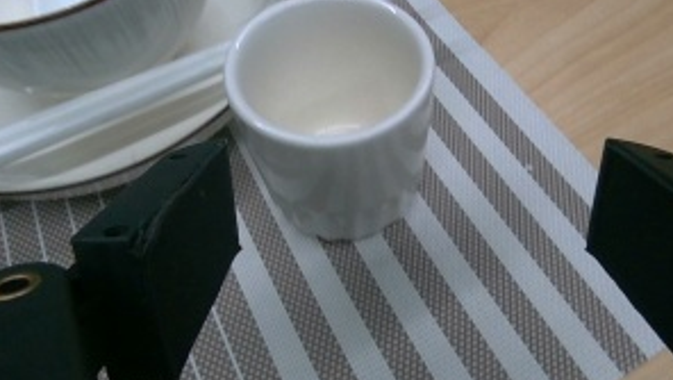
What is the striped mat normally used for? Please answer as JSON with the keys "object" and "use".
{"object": "striped mat", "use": "protecting the table under dishes"}

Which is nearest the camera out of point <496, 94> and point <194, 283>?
point <194, 283>

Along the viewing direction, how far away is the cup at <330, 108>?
201mm

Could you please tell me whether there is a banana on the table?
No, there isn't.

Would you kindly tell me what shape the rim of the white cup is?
Round, like a circle.

